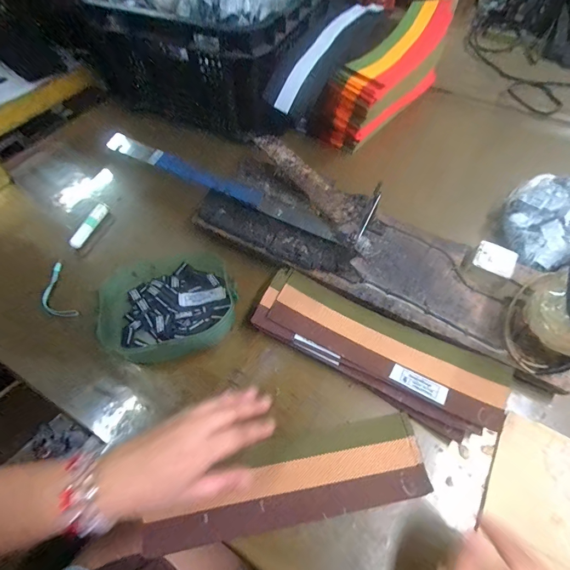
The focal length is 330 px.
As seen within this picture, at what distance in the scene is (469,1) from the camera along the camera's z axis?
1024 mm

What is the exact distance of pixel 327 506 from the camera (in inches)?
12.89

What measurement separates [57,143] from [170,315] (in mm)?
513

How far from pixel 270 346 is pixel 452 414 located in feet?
0.698

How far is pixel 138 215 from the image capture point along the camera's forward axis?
1.857ft

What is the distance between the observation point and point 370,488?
0.332 meters

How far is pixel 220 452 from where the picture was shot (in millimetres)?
287

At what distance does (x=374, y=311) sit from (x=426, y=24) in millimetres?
621

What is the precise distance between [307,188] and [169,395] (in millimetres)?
329

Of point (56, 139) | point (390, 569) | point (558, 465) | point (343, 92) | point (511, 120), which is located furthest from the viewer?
point (511, 120)

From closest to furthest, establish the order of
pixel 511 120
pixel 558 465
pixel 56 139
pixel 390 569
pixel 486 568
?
pixel 486 568 → pixel 390 569 → pixel 558 465 → pixel 56 139 → pixel 511 120

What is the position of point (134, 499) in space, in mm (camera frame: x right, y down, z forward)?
(-121, 172, 268)

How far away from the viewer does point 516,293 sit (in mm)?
413

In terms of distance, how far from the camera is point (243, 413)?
32.3 centimetres

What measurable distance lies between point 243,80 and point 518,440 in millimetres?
643

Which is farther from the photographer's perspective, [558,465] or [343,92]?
[343,92]

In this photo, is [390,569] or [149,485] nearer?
[149,485]

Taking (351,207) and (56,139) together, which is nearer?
(351,207)

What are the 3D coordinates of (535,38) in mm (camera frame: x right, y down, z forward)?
(641, -633, 855)

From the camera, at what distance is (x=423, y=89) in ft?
2.341

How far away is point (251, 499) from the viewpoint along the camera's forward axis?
1.061 ft

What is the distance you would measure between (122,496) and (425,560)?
0.873 feet

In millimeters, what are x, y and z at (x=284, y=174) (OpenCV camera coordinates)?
(-1, -167, 502)
